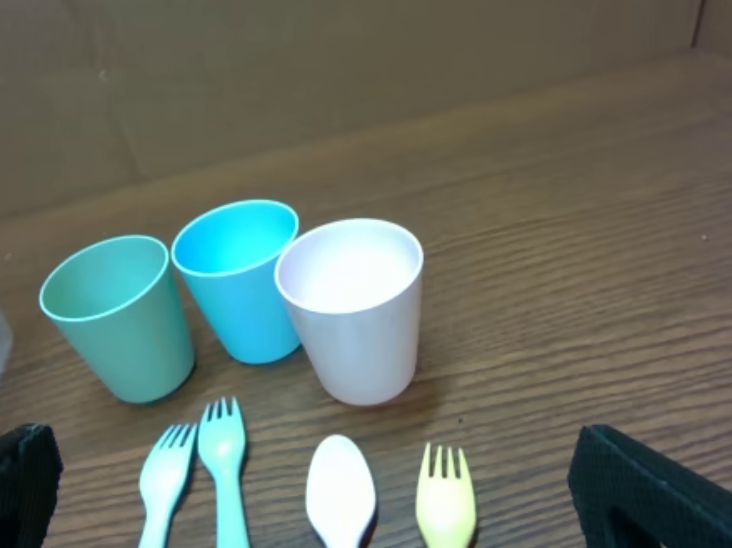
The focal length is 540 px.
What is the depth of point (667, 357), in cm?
29.1
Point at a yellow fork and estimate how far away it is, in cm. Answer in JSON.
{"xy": [447, 517], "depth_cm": 23.3}
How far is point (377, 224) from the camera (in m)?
0.297
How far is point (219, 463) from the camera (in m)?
0.280
